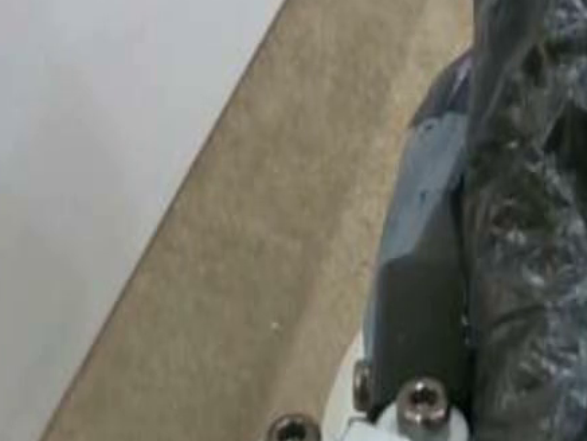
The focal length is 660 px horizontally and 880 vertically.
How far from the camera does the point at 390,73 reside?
699 millimetres

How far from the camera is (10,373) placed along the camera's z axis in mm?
478

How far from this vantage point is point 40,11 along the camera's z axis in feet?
1.34

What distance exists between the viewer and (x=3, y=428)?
487 mm

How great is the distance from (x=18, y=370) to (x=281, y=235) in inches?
8.81

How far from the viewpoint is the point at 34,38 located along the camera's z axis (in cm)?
40.9

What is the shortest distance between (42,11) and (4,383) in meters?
0.19

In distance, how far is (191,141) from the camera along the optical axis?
62.2 centimetres

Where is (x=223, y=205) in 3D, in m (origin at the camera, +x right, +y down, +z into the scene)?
(-0.060, -0.010, 0.622)

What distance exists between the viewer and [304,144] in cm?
65.5

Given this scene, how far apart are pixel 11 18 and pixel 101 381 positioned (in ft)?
0.79

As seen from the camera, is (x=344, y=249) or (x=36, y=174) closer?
(x=36, y=174)

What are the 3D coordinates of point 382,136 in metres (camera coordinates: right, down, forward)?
(0.090, -0.063, 0.659)

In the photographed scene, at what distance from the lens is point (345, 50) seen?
0.71 m

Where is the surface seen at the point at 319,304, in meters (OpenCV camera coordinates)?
(0.024, 0.055, 0.577)

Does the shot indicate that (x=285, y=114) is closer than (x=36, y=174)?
No

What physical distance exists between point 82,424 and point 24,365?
6.7 centimetres

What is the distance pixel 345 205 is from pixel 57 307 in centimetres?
25.2

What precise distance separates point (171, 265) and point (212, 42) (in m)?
0.15

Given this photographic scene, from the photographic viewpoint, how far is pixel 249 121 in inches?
26.21
